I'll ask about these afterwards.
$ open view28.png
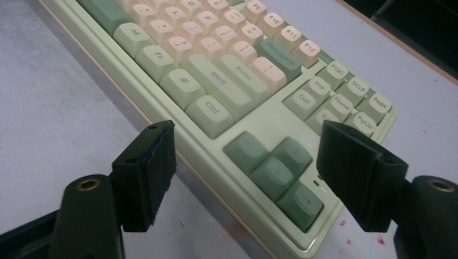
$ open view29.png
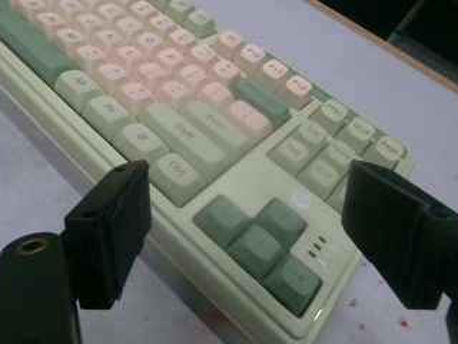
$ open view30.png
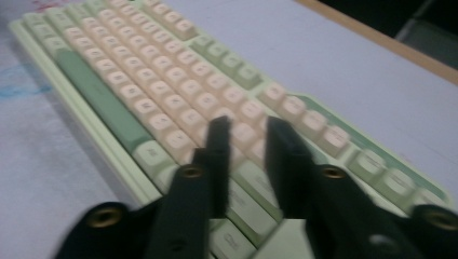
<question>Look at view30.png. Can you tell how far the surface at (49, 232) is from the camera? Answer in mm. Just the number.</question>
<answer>136</answer>
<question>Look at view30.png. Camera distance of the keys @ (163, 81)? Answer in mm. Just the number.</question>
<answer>193</answer>
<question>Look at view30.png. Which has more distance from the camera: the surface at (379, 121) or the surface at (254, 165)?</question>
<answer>surface at (379, 121)</answer>
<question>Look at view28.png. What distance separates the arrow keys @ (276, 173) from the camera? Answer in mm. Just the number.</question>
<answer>117</answer>
